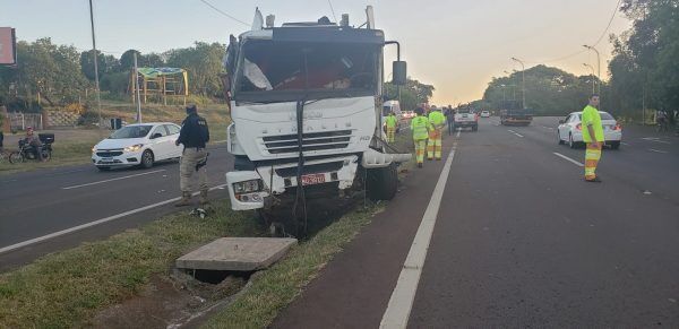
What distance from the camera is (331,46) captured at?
328 inches

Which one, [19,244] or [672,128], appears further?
[672,128]

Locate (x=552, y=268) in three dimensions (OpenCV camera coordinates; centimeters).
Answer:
(205, 100, 543)

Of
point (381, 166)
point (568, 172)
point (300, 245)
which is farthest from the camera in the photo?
point (568, 172)

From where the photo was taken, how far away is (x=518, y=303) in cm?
452

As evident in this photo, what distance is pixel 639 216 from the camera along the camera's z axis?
305 inches

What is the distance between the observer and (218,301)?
5801 mm

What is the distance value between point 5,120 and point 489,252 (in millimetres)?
38970

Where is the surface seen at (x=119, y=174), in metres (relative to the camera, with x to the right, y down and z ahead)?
(-6.75, 0.31, 17.33)

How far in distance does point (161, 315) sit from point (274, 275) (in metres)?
1.15

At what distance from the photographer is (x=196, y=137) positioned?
9.70 metres

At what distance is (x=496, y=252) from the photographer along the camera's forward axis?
19.9 feet

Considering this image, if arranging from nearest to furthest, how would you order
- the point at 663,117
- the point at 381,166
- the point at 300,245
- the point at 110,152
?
the point at 300,245 < the point at 381,166 < the point at 110,152 < the point at 663,117

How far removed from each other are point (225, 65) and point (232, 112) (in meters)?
1.62

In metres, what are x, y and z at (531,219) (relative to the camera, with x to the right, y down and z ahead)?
(2.62, 0.76, 7.71)

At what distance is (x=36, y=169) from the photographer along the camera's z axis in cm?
2153

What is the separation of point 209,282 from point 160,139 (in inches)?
553

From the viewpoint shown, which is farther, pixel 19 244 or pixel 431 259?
pixel 19 244

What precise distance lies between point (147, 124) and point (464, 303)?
1742 cm

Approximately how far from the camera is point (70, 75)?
155 feet

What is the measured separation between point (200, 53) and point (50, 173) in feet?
155

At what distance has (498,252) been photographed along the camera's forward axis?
239 inches
